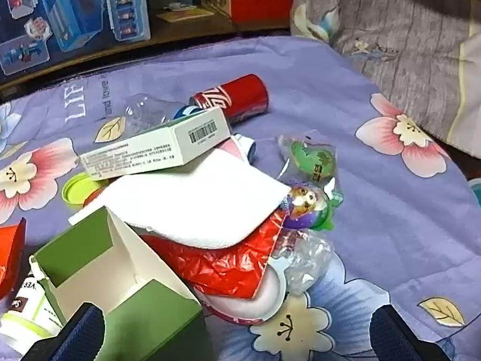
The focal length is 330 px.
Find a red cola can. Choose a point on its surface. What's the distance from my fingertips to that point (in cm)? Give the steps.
Where the fingertips would meet: at (233, 303), depth ≈ 13.1 cm
Red cola can: at (242, 98), depth ≈ 39.2 cm
Forward = object depth − fingertip depth = 39.2 − 13.1 = 26.1 cm
Right of the fingertips ≈ 1.1 cm
Down from the fingertips ≈ -18.4 cm
Total distance = √(forward² + right² + down²) = √(26.1² + 1.1² + (-18.4)²) = 32.0 cm
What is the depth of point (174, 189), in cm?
26.1
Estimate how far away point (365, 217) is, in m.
0.311
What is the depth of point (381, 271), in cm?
26.8
